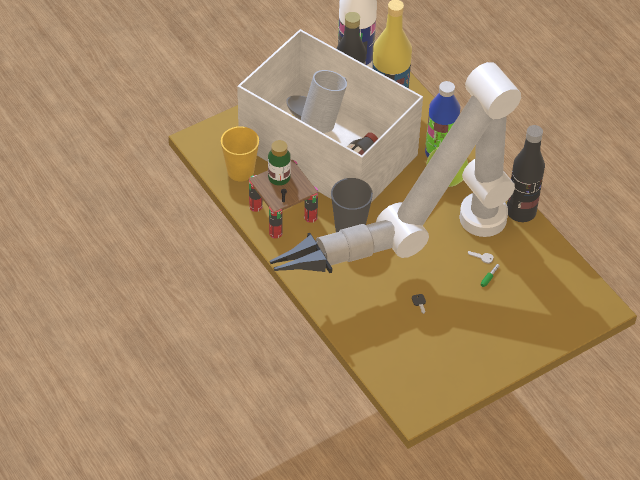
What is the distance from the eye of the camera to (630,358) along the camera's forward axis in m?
4.242

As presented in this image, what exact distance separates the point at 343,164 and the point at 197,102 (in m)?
1.442

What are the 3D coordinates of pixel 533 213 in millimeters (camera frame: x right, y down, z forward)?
(415, -52, 3434)

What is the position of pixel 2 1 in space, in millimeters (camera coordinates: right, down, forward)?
(-894, -672, 4971)

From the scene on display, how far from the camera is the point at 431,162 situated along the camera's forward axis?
3201 mm

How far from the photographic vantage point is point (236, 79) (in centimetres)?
479.8

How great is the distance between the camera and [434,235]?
3418 millimetres

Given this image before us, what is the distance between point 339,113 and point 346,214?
35.4cm

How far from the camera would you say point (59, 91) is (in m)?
4.757

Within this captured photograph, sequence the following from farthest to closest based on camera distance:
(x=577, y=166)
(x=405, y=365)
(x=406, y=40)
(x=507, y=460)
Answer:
(x=577, y=166), (x=507, y=460), (x=406, y=40), (x=405, y=365)

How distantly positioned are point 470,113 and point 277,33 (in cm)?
184.1

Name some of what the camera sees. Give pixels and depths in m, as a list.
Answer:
- mug (324, 100): 3.397 m

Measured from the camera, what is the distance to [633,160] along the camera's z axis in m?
4.642

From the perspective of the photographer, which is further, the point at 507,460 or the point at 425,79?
the point at 425,79

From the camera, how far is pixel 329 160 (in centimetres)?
338.8

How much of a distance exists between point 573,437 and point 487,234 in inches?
34.46

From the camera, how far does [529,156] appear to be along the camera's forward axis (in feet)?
10.875

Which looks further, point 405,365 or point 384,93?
point 384,93
